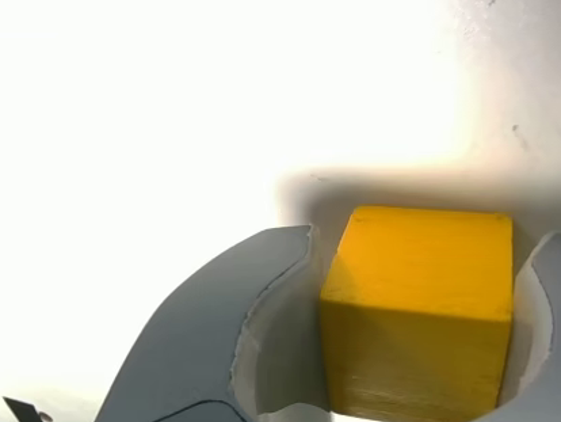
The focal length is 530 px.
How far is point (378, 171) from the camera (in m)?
0.135
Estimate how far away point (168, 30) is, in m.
0.127
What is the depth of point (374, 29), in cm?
11.3
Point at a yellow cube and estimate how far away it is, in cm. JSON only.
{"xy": [416, 293], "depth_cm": 10.9}
